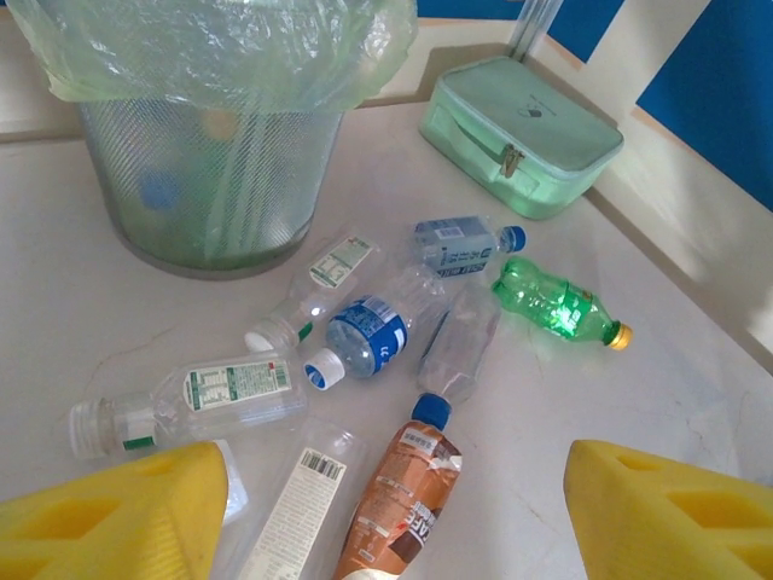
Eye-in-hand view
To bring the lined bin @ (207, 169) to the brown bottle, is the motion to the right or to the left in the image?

right

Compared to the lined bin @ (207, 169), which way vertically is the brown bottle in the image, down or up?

down

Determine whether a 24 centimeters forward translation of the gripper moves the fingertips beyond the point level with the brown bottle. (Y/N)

Y

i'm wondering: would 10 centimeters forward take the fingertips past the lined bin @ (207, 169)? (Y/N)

N

